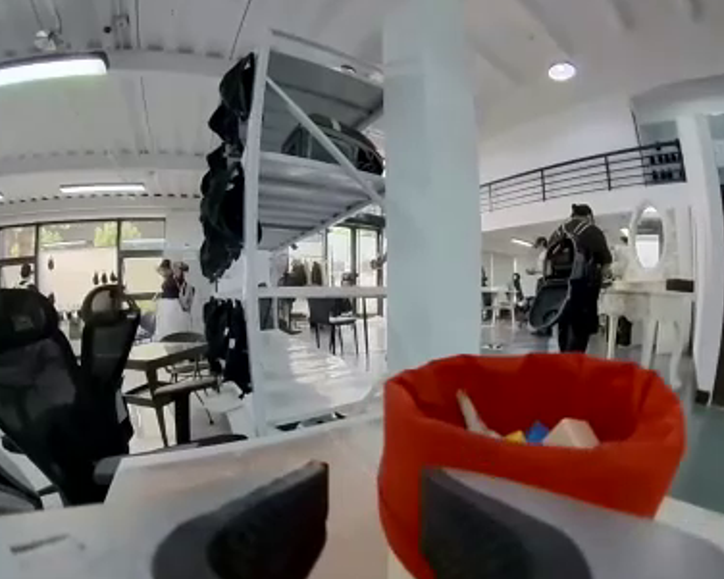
The range from the camera to the spot at (357, 60) is 0.973 metres.
The camera is separated from the container @ (526, 426) by 0.212 metres.
Looking through the camera, the spot at (520, 189) is about 5.452 metres away.
Comparing the spot at (339, 85) and the spot at (347, 479), the smaller distance from the camera belongs to the spot at (347, 479).
The estimated depth of the spot at (411, 481) from the camera is 0.118 metres.
The range from the camera to the spot at (619, 310) is 1.929 metres.
